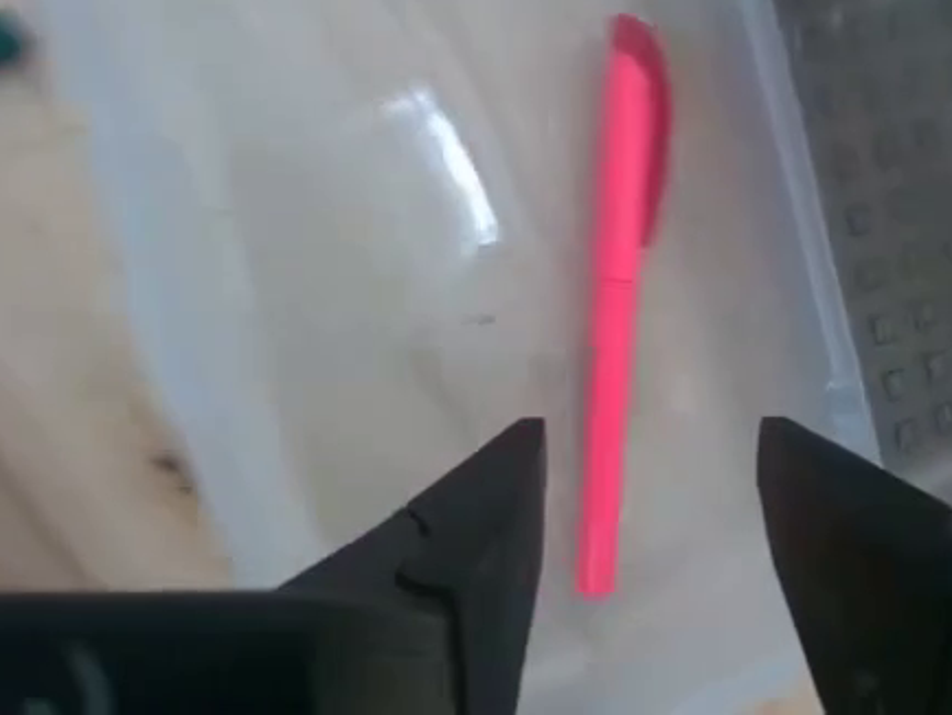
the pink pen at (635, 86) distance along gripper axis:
0.080 metres.
